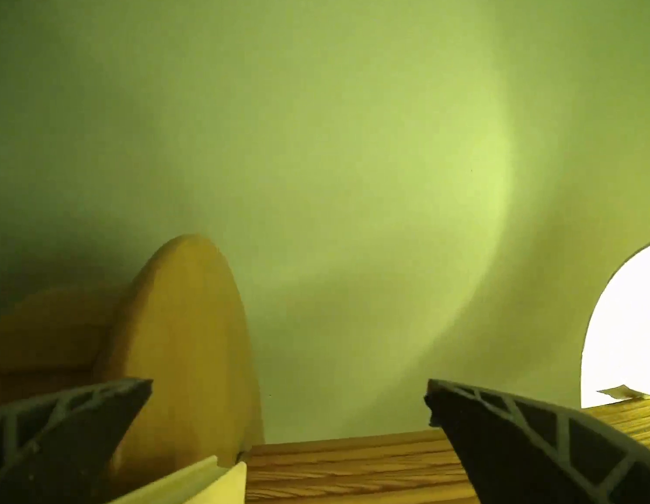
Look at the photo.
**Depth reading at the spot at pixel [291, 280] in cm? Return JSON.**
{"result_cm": 67}

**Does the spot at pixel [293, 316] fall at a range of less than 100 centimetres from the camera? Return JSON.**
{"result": true}

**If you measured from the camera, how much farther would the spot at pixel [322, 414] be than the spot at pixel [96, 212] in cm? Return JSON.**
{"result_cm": 42}

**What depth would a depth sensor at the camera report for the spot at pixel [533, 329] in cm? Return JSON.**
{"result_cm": 81}

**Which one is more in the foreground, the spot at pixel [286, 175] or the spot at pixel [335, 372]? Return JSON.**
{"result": "spot at pixel [286, 175]"}

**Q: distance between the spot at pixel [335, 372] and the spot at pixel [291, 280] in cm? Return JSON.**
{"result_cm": 28}

